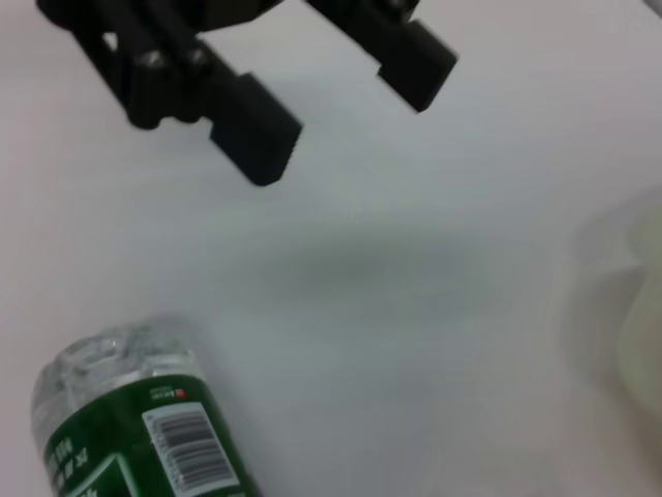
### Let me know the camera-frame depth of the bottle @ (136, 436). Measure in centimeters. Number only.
18.9

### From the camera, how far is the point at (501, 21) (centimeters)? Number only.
46.4

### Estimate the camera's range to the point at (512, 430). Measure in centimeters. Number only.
25.6

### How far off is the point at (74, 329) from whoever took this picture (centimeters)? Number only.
28.1

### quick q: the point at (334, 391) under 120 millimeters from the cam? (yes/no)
No

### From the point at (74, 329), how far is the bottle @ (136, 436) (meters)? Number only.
0.109

